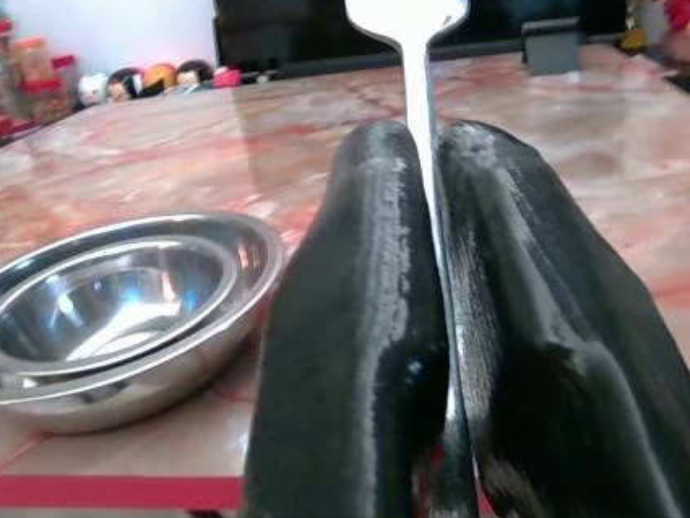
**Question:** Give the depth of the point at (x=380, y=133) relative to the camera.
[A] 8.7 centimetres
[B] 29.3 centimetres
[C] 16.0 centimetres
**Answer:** A

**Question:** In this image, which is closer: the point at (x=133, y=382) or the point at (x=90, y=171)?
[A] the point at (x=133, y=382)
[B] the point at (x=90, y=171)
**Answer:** A

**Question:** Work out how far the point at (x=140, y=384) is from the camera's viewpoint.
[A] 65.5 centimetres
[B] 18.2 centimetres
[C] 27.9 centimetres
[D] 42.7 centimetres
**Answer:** C

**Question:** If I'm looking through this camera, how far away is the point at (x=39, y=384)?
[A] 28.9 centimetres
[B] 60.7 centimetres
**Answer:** A

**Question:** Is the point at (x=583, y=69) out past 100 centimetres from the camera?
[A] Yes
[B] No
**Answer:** B

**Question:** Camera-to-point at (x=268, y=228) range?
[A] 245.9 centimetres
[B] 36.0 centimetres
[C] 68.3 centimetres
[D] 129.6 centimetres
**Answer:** B

